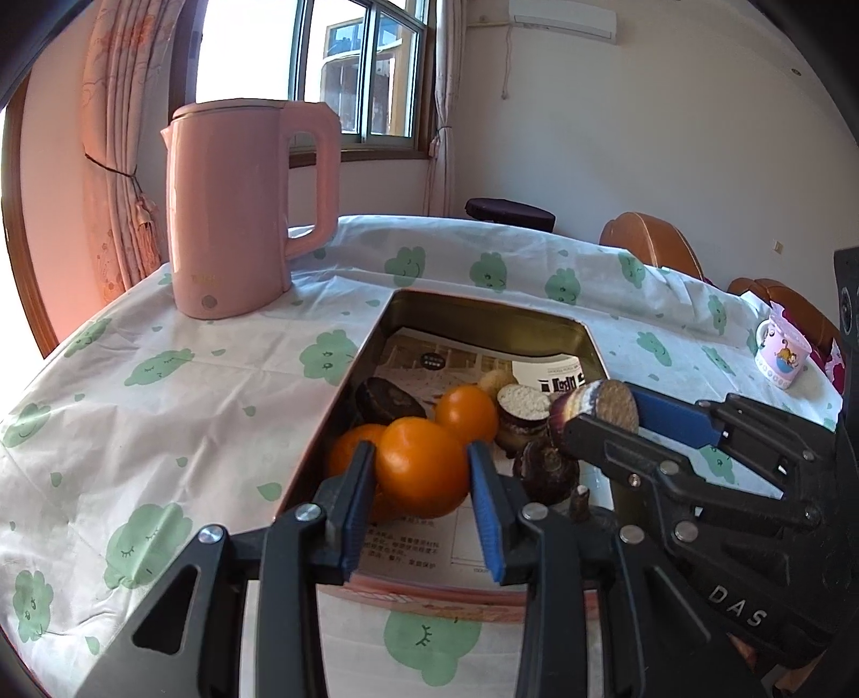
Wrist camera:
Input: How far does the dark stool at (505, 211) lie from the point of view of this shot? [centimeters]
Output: 179.5 centimeters
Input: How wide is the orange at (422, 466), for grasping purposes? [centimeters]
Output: 3.0 centimeters
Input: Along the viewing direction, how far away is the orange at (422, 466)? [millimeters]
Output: 100 millimeters
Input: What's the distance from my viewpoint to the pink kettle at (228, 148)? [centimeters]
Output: 20.0 centimeters
